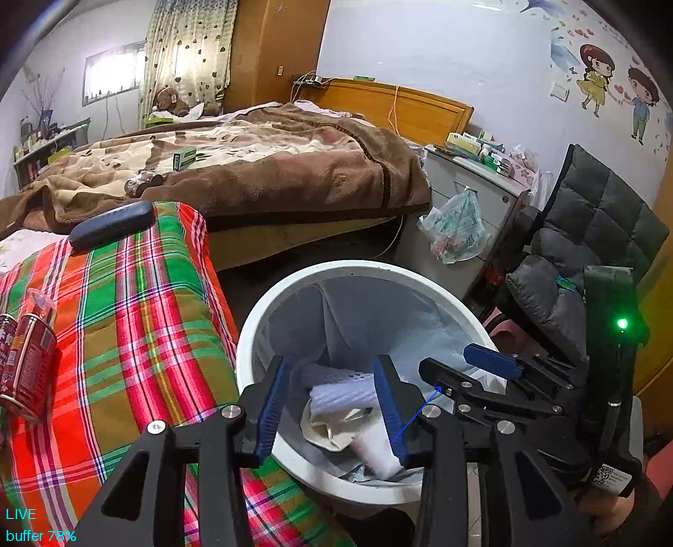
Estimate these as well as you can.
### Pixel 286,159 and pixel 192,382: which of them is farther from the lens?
pixel 286,159

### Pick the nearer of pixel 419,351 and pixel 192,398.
pixel 192,398

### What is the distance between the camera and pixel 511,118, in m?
0.782 m

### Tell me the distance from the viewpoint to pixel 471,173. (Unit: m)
0.730 m

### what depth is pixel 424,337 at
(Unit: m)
0.291 m

